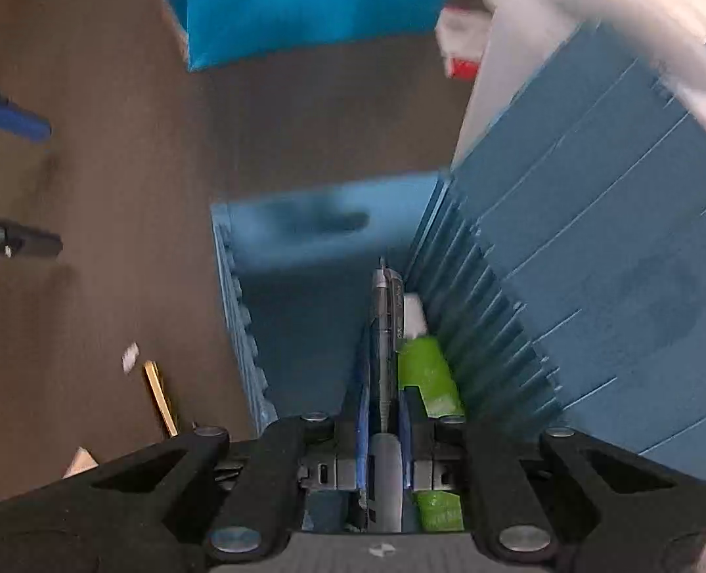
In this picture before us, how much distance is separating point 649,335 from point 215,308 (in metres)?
0.23

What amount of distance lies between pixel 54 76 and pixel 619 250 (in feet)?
1.53

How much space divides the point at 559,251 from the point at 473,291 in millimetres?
54

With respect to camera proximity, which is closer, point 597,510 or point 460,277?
point 597,510

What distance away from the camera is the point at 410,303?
278 millimetres

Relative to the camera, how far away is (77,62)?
15.06 inches

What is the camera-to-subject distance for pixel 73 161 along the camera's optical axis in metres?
0.32

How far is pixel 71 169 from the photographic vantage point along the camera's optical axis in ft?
1.03

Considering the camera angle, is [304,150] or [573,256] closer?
[573,256]

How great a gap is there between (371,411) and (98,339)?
0.20m

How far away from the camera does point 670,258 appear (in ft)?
0.47

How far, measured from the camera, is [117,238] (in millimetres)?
293

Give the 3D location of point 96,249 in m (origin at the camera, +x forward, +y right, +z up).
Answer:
(0.286, -0.165, 0.023)

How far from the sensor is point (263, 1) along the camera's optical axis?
37.1 centimetres

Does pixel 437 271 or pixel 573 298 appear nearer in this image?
pixel 573 298

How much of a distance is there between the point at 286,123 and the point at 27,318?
240 mm

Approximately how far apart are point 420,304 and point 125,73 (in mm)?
333

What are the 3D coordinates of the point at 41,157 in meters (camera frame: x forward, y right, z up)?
(0.317, -0.242, 0.098)

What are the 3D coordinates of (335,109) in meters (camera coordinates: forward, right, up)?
(0.392, -0.015, 0.147)

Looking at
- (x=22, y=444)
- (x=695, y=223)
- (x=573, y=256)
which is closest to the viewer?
(x=695, y=223)

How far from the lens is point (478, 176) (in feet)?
0.71

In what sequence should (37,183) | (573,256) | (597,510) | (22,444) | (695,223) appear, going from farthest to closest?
(37,183) > (22,444) > (573,256) > (695,223) > (597,510)

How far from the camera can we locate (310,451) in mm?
96
